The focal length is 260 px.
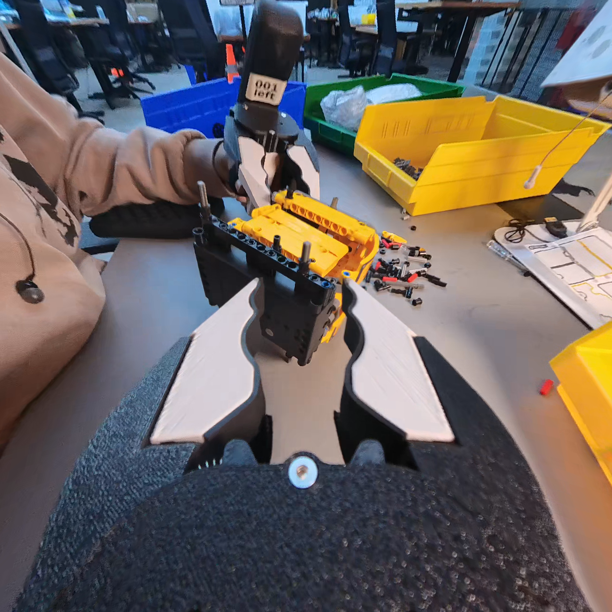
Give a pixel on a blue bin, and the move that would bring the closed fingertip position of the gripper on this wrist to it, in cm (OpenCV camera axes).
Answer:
[185, 102], offset (-25.5, -41.6, 39.1)

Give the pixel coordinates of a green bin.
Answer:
[381, 96]

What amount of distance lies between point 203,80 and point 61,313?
14.949 ft

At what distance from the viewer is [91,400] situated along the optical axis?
208 mm

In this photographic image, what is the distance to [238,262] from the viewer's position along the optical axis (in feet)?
0.556

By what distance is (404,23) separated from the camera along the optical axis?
3.032 metres

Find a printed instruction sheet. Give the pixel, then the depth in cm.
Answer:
[569, 261], 29.9 cm

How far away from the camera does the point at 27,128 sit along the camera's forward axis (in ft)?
0.912

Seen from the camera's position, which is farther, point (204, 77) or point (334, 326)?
point (204, 77)

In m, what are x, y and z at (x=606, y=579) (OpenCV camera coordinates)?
(0.166, 0.151, 0.142)

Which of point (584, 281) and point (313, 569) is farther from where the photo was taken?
point (584, 281)

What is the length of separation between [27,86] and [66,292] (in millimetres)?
248

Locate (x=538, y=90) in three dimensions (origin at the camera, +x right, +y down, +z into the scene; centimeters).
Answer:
(339.0, -315.2, 374.8)

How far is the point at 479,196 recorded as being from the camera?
1.309 feet

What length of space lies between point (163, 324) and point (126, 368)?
0.168 feet

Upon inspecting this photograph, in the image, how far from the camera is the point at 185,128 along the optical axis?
0.553 meters

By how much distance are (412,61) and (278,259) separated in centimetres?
404.0

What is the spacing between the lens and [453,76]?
2638 millimetres

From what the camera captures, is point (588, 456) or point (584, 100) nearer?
point (588, 456)

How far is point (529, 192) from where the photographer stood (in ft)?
1.389
